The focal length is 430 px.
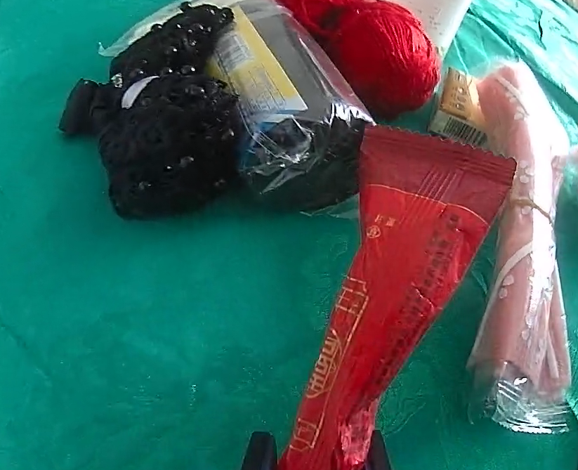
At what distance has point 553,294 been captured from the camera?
17.5cm

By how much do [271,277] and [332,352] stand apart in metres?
0.11

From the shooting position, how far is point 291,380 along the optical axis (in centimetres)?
17.6

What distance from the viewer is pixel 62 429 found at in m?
0.15

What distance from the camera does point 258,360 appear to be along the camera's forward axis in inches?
7.09

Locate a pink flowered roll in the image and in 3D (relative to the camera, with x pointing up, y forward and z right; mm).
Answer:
[526, 244], at (0, 176, 107)

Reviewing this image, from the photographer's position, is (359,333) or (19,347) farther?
(19,347)

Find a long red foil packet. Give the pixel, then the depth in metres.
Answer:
[398, 272], 0.101 metres

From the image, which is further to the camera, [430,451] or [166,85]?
[166,85]

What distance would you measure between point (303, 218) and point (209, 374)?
95 millimetres

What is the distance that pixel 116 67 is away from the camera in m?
0.24

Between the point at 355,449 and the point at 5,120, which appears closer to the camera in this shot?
the point at 355,449

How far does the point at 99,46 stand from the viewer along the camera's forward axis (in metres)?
0.32

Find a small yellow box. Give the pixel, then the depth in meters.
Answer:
(461, 105), 0.250 meters

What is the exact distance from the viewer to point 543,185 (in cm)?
19.6

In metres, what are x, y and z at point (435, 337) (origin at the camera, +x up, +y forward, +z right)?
(-0.048, 0.194, 0.071)

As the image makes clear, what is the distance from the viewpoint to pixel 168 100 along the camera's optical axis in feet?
0.66

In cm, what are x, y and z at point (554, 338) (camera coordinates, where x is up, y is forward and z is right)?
(-4.2, 17.0, 12.4)

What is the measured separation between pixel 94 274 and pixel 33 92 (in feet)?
0.60

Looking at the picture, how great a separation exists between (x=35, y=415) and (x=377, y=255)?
6.01 inches

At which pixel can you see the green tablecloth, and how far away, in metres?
(96, 343), 0.173 metres
